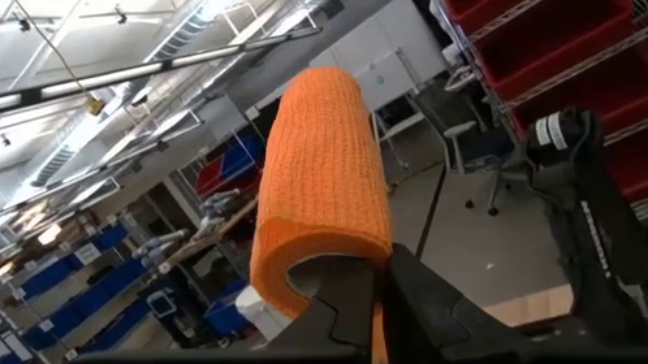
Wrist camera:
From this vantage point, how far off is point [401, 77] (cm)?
470

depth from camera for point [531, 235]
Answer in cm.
255

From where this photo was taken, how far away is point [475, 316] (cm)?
7

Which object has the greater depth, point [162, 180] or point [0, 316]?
point [162, 180]

